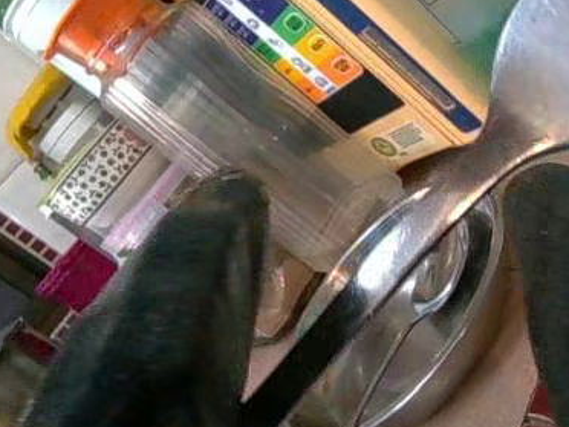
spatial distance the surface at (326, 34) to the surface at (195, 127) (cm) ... 11
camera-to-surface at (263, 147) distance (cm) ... 41
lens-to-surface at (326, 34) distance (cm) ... 35
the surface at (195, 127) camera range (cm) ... 40
